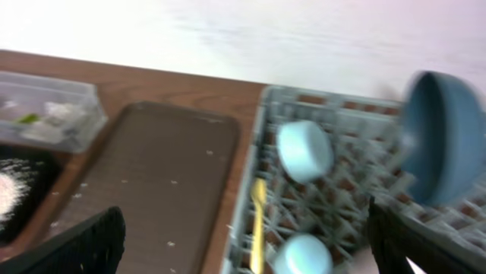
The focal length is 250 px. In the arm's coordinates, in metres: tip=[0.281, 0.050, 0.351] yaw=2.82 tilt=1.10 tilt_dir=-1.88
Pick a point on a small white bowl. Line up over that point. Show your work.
Small white bowl: pixel (304, 148)
Where the gripper would land: below the image
Error right in the image ≈ 0.098 m
Error up in the image ≈ 0.211 m
Image right, in the arm's axes = (cos(yaw), sin(yaw)) = (cos(2.82), sin(2.82)) = (-0.949, 0.316)
Image up, in the arm's axes = (-sin(yaw), cos(yaw)) = (-0.316, -0.949)
Move = error right × image right + error up × image up = 0.098 × (-0.949, 0.316) + 0.211 × (-0.316, -0.949) = (-0.160, -0.169) m
Goal = tip + move = (0.281, 0.050) + (-0.160, -0.169) = (0.121, -0.119) m
Length of the move = √((-0.160)² + (-0.169)²) = 0.233 m
Lined up to begin with (within 0.02 m)? 0.233 ≥ 0.02, so no
